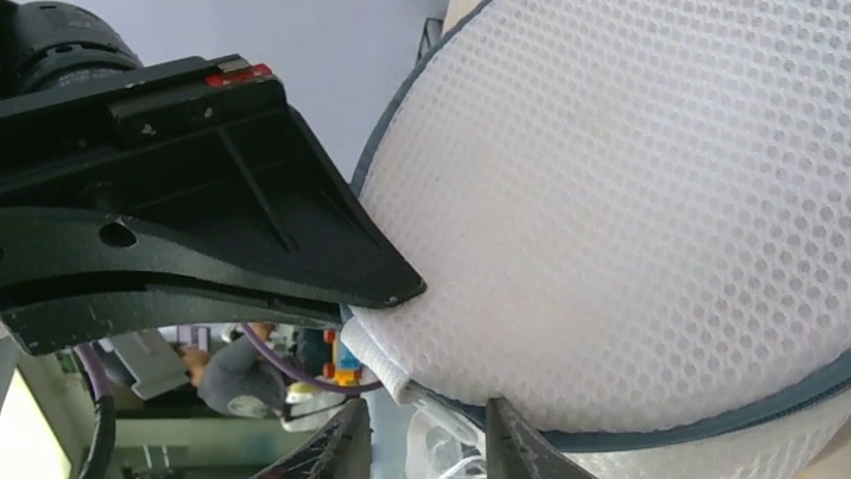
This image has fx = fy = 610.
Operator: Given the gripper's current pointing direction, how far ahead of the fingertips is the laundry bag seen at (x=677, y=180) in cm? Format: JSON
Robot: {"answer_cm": 3.8}
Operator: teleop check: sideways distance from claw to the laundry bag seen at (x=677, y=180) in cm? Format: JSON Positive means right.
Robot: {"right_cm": 5.9}
